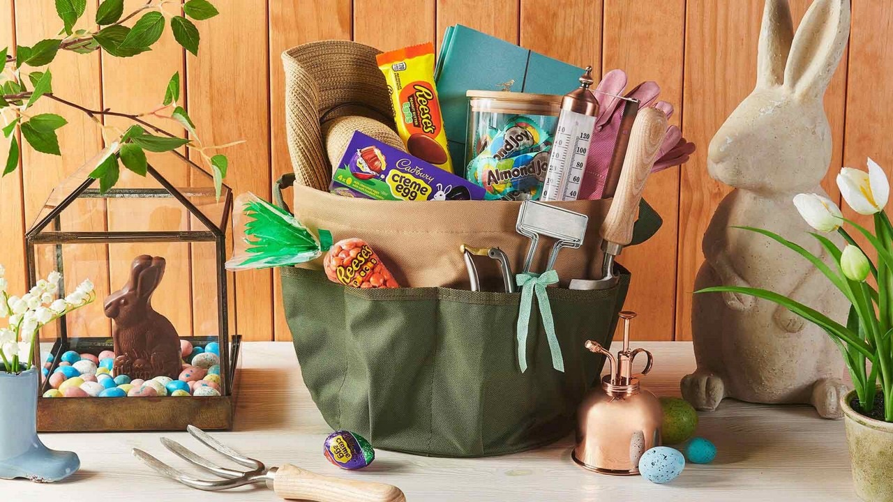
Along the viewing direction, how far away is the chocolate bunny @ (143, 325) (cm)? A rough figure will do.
That's 154 centimetres.
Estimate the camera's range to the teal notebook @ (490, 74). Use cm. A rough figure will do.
Approximately 160 centimetres.
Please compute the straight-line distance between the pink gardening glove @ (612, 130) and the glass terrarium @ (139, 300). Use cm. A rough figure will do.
The distance is about 58 centimetres.
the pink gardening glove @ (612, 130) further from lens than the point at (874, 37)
no
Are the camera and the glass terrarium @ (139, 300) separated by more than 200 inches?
no
